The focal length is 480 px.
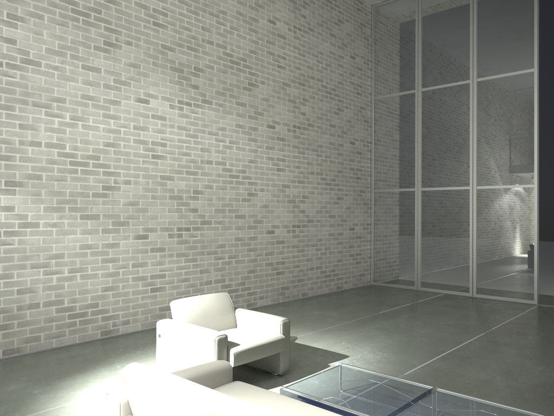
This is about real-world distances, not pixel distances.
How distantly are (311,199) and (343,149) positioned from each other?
1423mm

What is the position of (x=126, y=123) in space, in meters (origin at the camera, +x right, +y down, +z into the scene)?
(-1.88, -1.06, 6.01)

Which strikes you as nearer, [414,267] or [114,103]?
[114,103]

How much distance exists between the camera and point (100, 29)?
5.76 m

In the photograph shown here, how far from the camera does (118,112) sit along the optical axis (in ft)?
19.4

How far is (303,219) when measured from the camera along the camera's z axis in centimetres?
861

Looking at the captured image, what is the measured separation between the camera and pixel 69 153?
5474 millimetres

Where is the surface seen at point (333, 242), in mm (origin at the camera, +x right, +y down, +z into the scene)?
(1094, 675, 9286)

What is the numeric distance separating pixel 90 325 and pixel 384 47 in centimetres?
791

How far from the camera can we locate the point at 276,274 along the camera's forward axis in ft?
26.5

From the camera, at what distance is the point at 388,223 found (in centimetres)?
1001

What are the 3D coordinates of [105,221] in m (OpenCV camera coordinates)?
(-2.07, 0.17, 5.80)

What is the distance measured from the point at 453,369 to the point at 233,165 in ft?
13.8

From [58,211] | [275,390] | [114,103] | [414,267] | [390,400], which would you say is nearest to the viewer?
[390,400]

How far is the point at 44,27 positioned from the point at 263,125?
11.6 ft

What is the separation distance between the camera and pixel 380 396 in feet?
10.9

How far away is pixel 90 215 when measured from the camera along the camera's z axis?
5.65 meters

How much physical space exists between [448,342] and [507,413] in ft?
9.01

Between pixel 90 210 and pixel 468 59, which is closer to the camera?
pixel 90 210

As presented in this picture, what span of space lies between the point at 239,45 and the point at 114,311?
433 cm

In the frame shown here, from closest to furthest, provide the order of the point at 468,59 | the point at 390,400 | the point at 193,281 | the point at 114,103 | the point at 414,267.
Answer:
the point at 390,400 < the point at 114,103 < the point at 193,281 < the point at 468,59 < the point at 414,267

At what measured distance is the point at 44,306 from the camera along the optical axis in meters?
5.26
